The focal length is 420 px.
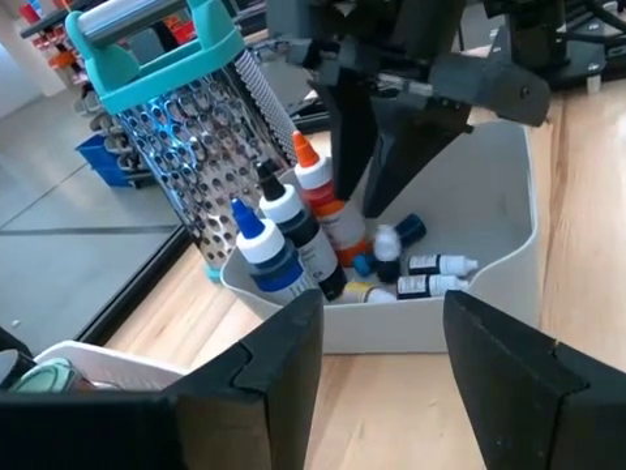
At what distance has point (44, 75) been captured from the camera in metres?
4.89

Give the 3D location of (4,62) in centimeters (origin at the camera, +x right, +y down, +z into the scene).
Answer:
(-322.7, -181.5, 469.6)

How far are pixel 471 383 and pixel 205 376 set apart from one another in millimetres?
55

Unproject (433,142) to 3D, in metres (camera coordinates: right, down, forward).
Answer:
(0.071, -0.054, 0.244)

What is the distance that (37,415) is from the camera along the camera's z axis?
0.119ft

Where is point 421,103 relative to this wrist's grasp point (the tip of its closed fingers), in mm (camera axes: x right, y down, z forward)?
(36, -86, 100)

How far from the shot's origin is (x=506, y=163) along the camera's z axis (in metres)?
0.28

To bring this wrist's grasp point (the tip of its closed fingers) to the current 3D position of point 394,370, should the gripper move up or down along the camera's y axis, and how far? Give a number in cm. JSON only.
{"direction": "down", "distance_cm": 6.6}

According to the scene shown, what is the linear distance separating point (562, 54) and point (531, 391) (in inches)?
18.92

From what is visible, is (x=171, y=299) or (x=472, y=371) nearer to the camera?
(x=472, y=371)

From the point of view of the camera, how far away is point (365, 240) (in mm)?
347

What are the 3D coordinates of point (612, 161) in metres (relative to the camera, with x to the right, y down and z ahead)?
(0.242, -0.060, 0.321)

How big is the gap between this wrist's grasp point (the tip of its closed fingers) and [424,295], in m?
0.19

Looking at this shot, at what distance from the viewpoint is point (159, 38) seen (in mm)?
2411

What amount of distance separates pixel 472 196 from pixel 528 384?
0.26 metres

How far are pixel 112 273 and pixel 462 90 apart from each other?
270.5 centimetres

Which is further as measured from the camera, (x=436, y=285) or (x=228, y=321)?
(x=228, y=321)

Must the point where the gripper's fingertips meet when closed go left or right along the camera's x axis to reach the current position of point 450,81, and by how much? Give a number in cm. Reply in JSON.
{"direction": "right", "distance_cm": 4.1}

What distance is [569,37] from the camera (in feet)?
1.34

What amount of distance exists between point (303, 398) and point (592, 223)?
0.29 meters

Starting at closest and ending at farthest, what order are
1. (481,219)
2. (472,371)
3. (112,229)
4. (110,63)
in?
(472,371) → (481,219) → (110,63) → (112,229)

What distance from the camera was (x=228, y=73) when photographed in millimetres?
328

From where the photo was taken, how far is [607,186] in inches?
11.97

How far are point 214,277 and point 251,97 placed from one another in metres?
0.18

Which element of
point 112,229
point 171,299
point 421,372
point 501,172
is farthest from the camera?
point 112,229

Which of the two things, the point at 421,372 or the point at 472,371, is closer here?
the point at 472,371

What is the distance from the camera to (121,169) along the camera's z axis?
357.1 cm
